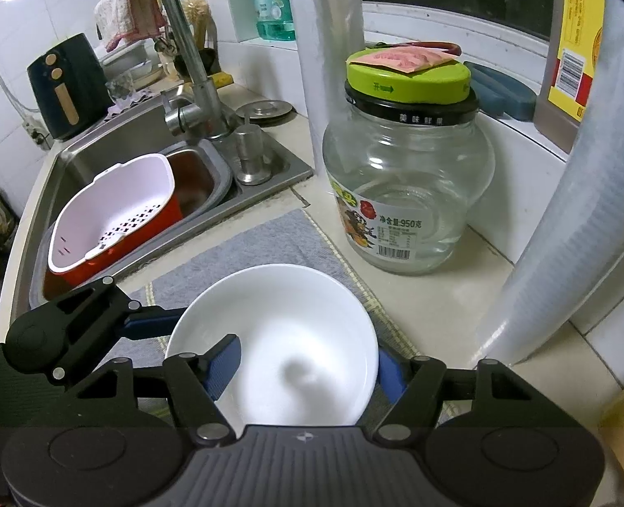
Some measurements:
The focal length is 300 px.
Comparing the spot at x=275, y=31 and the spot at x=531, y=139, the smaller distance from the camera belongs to the spot at x=531, y=139.
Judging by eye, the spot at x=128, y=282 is 25.5 cm from the camera.
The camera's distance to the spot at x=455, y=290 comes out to 21.3 cm.
